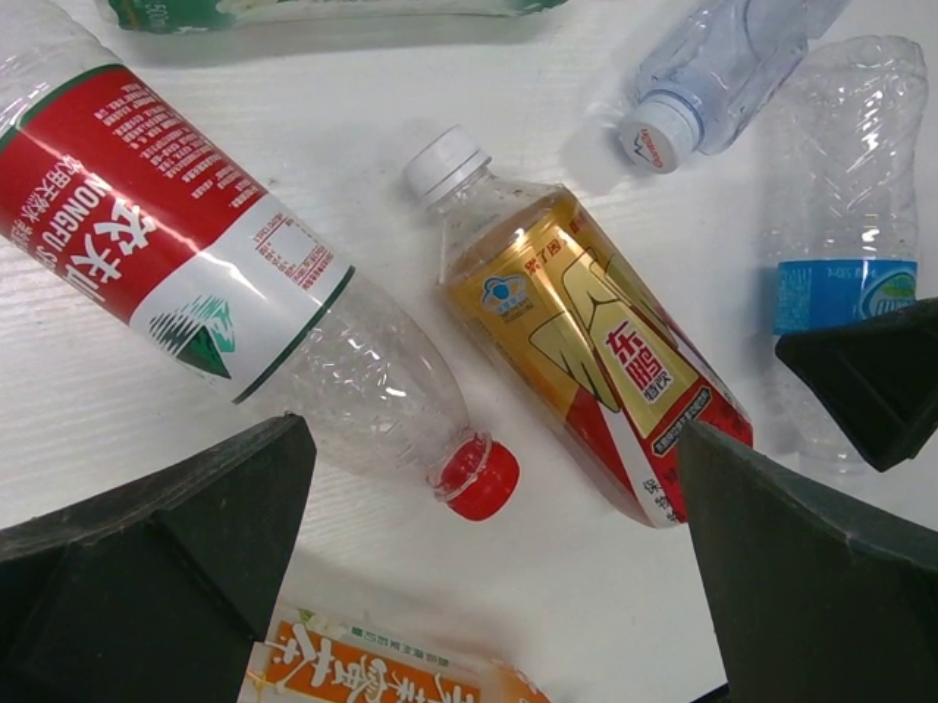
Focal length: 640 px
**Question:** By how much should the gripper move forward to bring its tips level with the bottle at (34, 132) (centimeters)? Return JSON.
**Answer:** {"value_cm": 6.7}

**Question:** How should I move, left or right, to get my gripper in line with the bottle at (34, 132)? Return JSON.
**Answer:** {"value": "left"}

